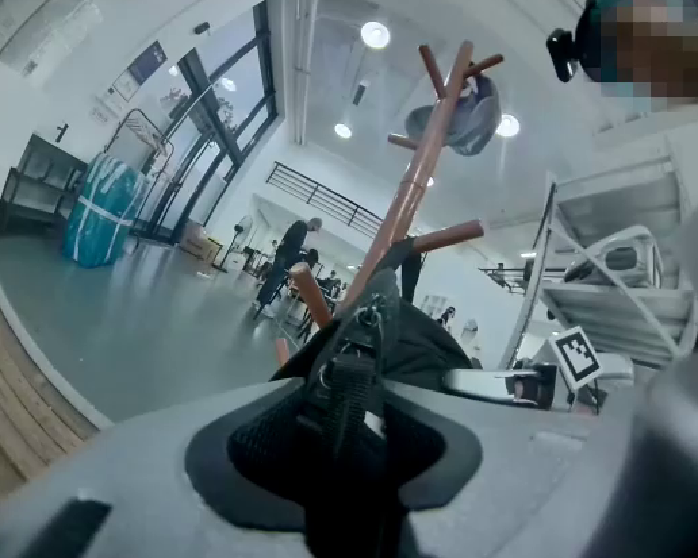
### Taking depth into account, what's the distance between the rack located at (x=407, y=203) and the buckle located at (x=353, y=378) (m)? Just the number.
0.214

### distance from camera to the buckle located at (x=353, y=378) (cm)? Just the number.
8.7

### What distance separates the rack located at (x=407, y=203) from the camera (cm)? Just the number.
23.6

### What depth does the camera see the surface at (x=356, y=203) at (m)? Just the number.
6.294

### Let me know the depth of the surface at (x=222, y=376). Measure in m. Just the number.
1.114

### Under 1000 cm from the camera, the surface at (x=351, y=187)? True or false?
True.

